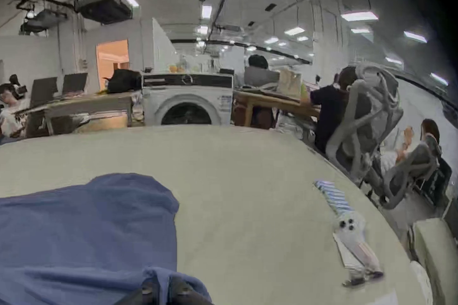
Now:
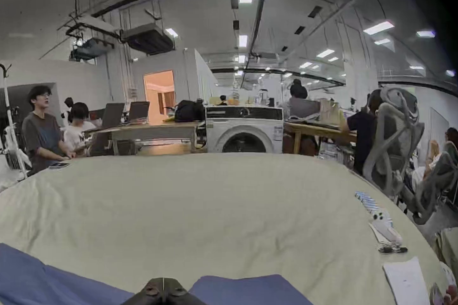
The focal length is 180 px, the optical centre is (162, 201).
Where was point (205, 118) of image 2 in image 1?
[141, 86]
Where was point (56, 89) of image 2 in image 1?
[2, 67]
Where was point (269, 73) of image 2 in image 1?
[233, 46]
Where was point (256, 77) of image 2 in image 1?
[218, 49]
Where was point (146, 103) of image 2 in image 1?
[83, 75]
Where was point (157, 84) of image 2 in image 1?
[111, 53]
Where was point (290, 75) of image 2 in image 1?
[254, 49]
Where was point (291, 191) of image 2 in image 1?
[222, 181]
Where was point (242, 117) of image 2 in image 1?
[184, 85]
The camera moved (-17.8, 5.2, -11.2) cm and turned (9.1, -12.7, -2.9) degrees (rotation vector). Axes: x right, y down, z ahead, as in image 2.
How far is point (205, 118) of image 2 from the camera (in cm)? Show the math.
Match in image 1: (141, 86)
Lens distortion: too large to triangulate
Depth ≈ 121.1 cm
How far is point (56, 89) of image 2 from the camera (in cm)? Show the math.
Match in image 1: (2, 67)
Lens distortion: too large to triangulate
Depth ≈ 368.6 cm
